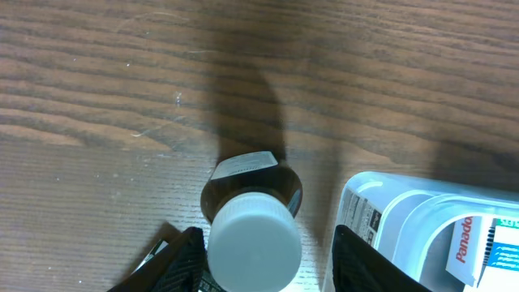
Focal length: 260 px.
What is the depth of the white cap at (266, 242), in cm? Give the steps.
Real size ≈ 2.7 cm
Edges: (208, 242), (300, 242)
Apparent size = 300 − 208 = 92 px
Distance = focal length × real size / apparent size = 260 × 2.7 / 92 = 7.6 cm
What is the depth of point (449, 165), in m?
0.20
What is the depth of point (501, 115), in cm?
19.6
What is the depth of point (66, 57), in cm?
17.4
